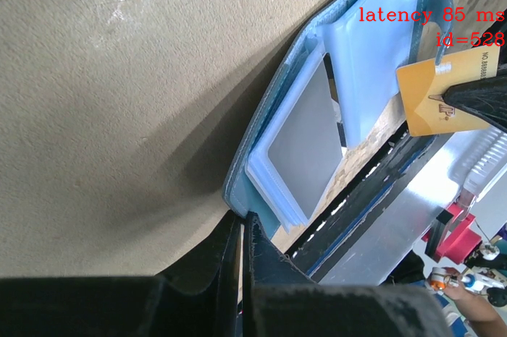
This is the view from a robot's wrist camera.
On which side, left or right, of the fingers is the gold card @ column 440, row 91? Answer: right
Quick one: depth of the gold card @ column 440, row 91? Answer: about 20.7 cm
